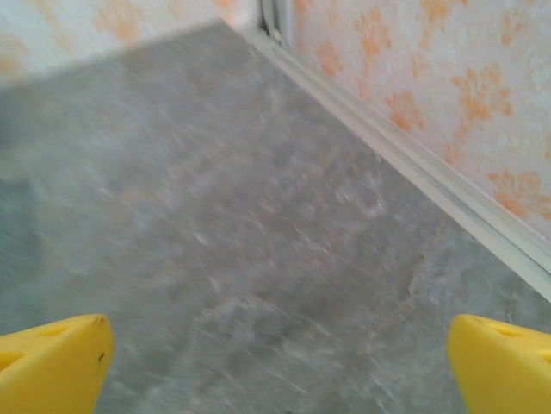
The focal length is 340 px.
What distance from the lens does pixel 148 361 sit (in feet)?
0.653

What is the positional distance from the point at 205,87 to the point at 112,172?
14.4 centimetres

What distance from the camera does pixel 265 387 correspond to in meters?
0.187

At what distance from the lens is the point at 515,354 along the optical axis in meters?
0.069

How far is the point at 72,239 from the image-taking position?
0.842ft

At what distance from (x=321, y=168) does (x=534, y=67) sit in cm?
17.0

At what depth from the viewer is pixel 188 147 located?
31.4 centimetres

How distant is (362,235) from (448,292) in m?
0.067

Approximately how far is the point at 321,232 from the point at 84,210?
0.193 m

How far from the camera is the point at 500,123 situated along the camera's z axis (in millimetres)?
281

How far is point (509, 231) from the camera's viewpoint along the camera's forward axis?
0.254 meters

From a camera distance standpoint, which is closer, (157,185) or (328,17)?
(157,185)

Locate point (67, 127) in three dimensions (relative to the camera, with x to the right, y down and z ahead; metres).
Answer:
(-0.218, -0.079, 0.345)

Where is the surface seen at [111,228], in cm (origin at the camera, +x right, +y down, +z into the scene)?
(-13.1, 1.9, 26.1)

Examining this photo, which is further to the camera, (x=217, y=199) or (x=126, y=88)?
(x=126, y=88)

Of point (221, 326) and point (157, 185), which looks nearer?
point (221, 326)

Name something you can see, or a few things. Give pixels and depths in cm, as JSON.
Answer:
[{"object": "metal frame rail", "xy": [405, 155], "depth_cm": 29.8}]

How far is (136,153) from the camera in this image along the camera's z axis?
0.313 metres
